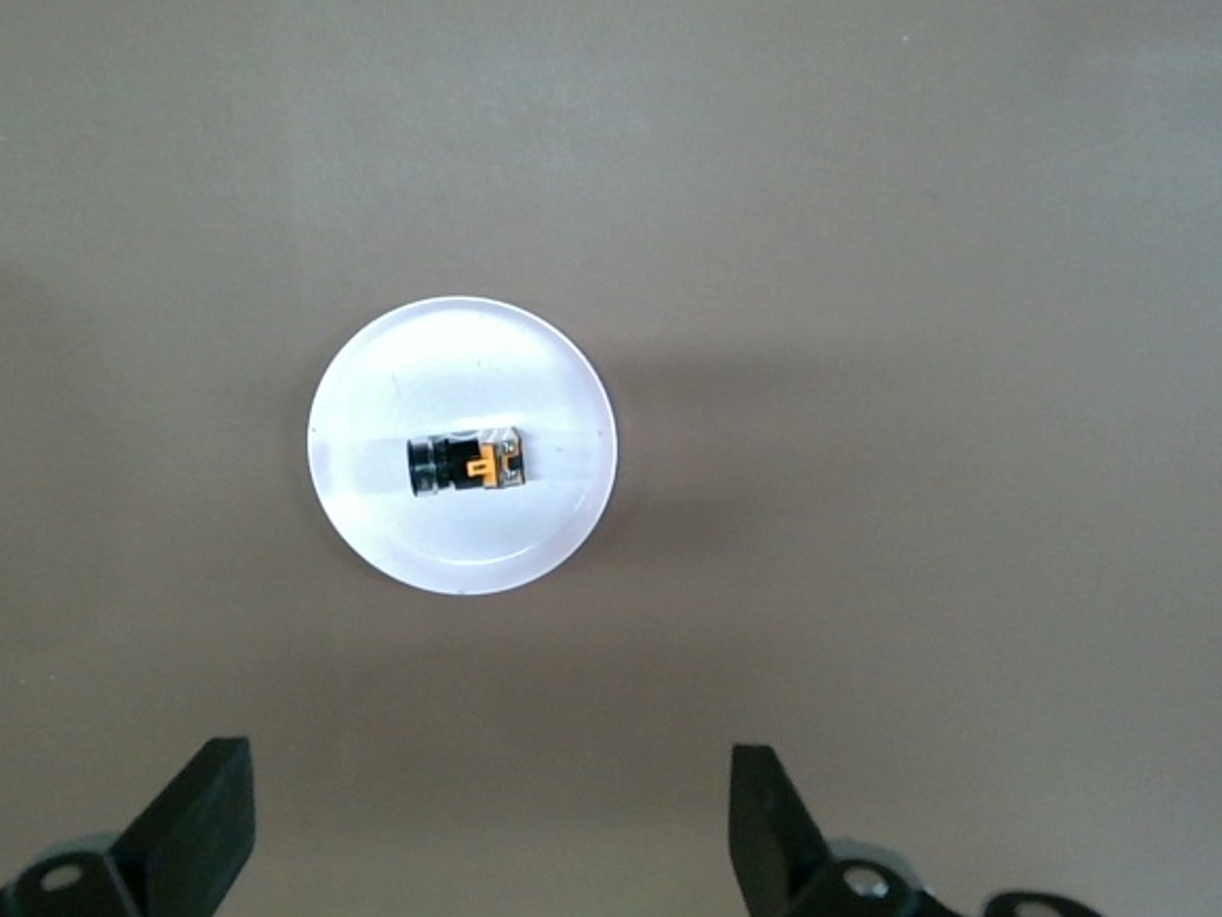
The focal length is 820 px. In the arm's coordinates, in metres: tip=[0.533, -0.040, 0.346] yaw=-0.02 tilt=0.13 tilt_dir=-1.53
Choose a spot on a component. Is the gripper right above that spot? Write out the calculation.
Component: at (485, 458)
Going straight down, the gripper lands at: (524, 424)
Error right in the picture ≈ -0.023 m
Error up in the picture ≈ -0.013 m
Picture right, in the arm's axes = (cos(yaw), sin(yaw)) = (cos(-0.02), sin(-0.02)) = (1.000, -0.020)
Picture up, in the arm's axes = (-sin(yaw), cos(yaw)) = (0.020, 1.000)
Move = error right × picture right + error up × picture up = -0.023 × (1.000, -0.020) + (-0.013) × (0.020, 1.000) = (-0.023, -0.013) m
New position = tip + move = (0.533, -0.040) + (-0.023, -0.013) = (0.510, -0.053) m
Length of the move = √((-0.023)² + (-0.013)²) = 0.026 m
Lined up (within 0.02 m)? 0.026 ≥ 0.02, so no
